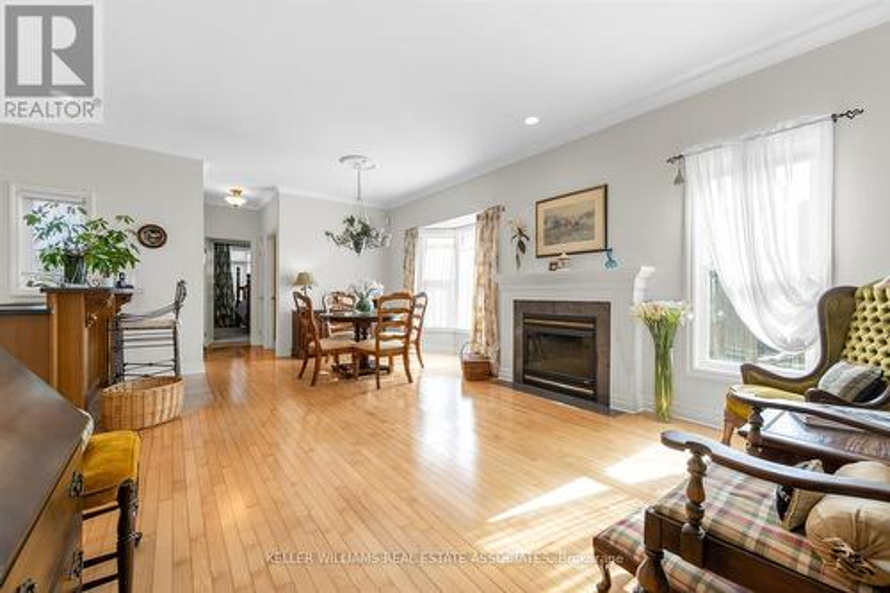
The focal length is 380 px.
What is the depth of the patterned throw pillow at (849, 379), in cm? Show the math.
Opposite edges: (819, 381), (881, 381)
Physical size ≈ 31.9 cm
Apparent size = 881 − 819 = 62 px
Distance from the camera = focal length × physical size ÷ apparent size = 380 × 31.9 ÷ 62 = 195.5 cm
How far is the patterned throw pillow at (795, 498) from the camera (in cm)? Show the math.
Opposite edges: (821, 462), (780, 523)
Physical size ≈ 17.3 cm
Apparent size = √((821 − 780)² + (523 − 462)²) = 73 px
Distance from the camera = focal length × physical size ÷ apparent size = 380 × 17.3 ÷ 73 = 90.1 cm
